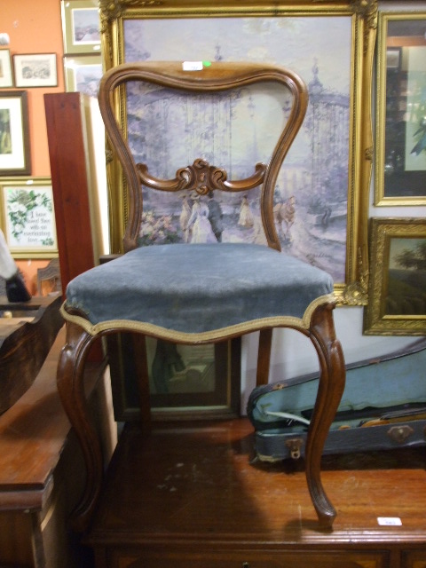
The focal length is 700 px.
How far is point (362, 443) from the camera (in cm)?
140.6
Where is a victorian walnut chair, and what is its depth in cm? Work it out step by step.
Location: (202, 268)
Opposite edges: (199, 73), (323, 524)
Size in the image = √((323 − 199)² + (524 − 73)²) = 468 px
Physical size ≈ 77.9 cm
Depth = focal length × physical size ÷ size in the image = 700 × 77.9 ÷ 468 = 116.5 cm
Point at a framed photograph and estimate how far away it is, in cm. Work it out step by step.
Location: (177, 379)
Opposite edges: (111, 375), (239, 382)
Size in the image = √((239 − 111)² + (382 − 375)²) = 128 px
Physical size ≈ 30.3 cm
Depth = focal length × physical size ÷ size in the image = 700 × 30.3 ÷ 128 = 165.7 cm
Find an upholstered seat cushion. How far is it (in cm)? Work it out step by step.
Location: (199, 286)
Opposite edges: (68, 291), (332, 280)
Size in the image = √((332 − 68)² + (291 − 280)²) = 264 px
Physical size ≈ 43.2 cm
Depth = focal length × physical size ÷ size in the image = 700 × 43.2 ÷ 264 = 114.5 cm
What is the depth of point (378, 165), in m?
1.600
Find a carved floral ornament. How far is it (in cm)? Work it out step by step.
Location: (201, 178)
Opposite edges: (139, 177), (263, 178)
Size in the image = √((263 − 139)² + (178 − 177)²) = 124 px
Physical size ≈ 26.9 cm
Depth = focal length × physical size ÷ size in the image = 700 × 26.9 ÷ 124 = 151.9 cm
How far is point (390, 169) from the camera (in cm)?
160.9
